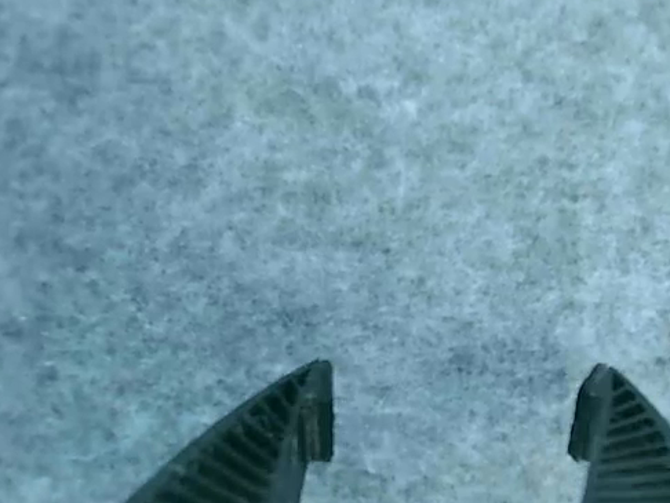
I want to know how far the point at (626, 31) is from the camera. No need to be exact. 0.13 m
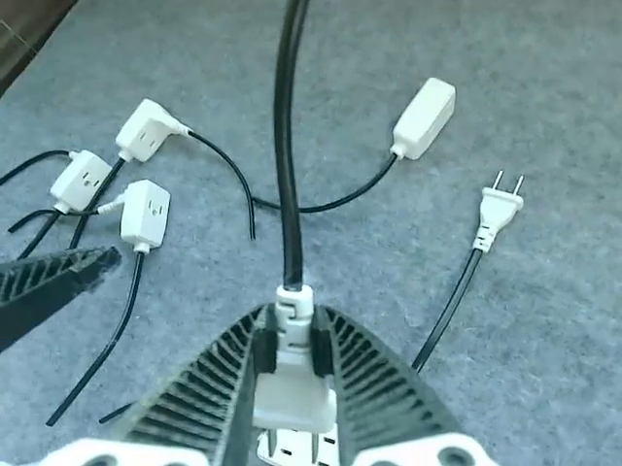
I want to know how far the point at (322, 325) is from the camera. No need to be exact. 0.12 m
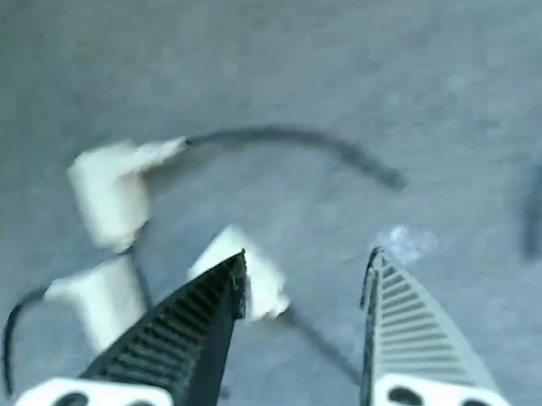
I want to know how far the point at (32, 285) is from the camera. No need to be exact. 0.28 m
